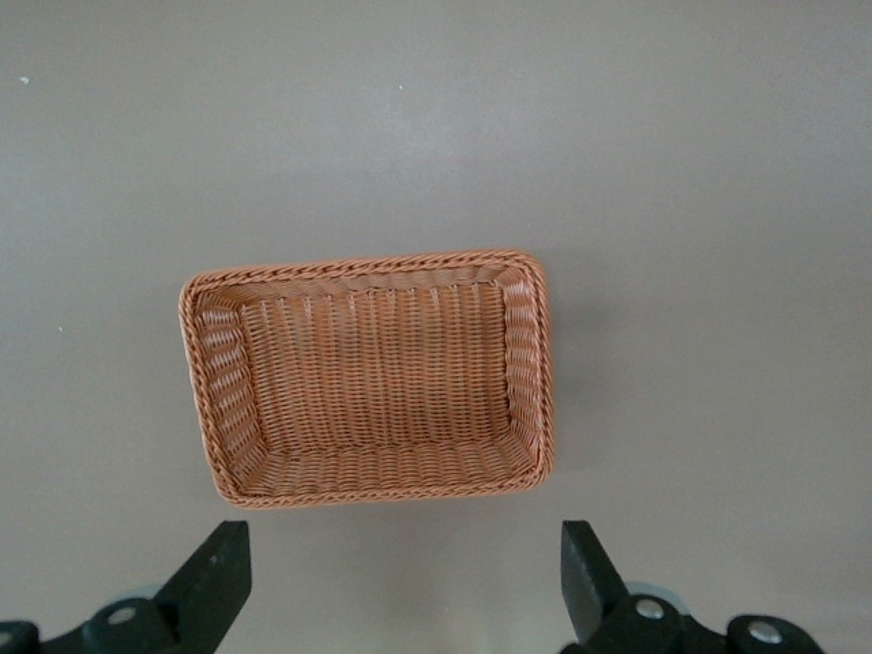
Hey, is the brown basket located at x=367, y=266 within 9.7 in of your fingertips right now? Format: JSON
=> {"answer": false}
